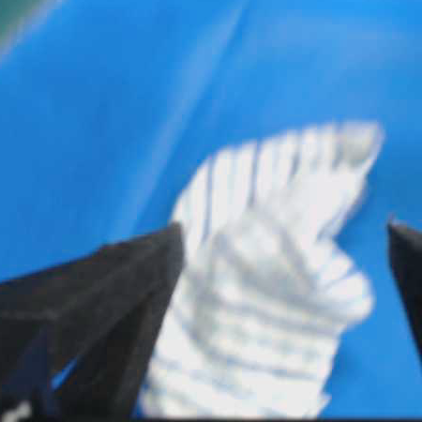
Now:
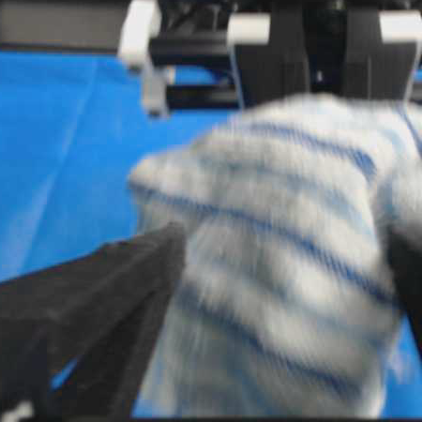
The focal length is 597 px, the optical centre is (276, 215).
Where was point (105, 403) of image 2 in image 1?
on the gripper
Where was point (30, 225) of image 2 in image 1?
[220, 49]
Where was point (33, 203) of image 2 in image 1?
[223, 31]
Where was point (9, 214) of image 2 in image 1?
[200, 37]
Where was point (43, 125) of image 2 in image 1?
out of view
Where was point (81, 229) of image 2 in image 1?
[268, 59]
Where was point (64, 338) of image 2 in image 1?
on the gripper
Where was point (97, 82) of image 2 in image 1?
out of view
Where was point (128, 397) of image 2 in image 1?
on the gripper
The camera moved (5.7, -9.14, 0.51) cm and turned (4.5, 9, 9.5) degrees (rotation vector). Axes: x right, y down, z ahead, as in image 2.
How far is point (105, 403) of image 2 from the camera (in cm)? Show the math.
Match in image 1: it moves with the camera, so can't triangulate
Depth: about 12.4 cm
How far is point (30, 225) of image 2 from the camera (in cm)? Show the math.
Match in image 1: (220, 49)
Lens distortion: small
Corrected for the turn = (220, 49) rotated by (-4.5, -9, -9.5) degrees = (102, 114)
Shift in y = 114 - 225 = -111 px
Pixels from centre = 114 - 215 = -101 px
Depth = (focal length * move down - pixels from centre * move ahead) / shift = (597 * (-9.14) - (-101) * 0.51) / (-111) = (-5456.58 - (-51.51)) / (-111) = -5405.07 / (-111) = 48.7 cm
